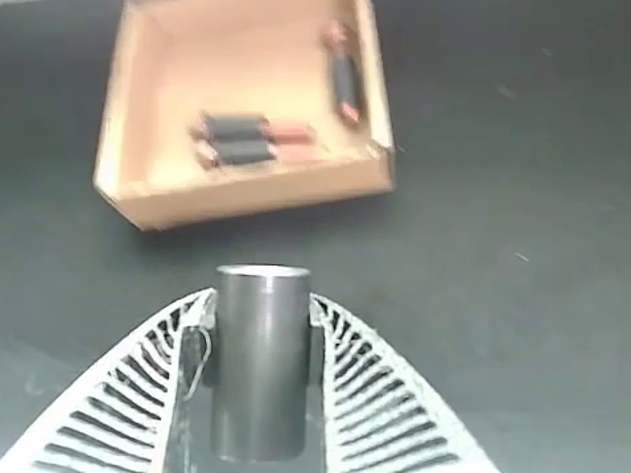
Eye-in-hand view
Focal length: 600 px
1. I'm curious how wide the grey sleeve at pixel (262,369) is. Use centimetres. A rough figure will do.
Roughly 2 cm.
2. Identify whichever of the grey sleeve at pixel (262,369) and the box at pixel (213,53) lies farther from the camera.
The box.
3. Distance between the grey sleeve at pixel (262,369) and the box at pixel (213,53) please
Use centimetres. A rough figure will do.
Roughly 35 cm.
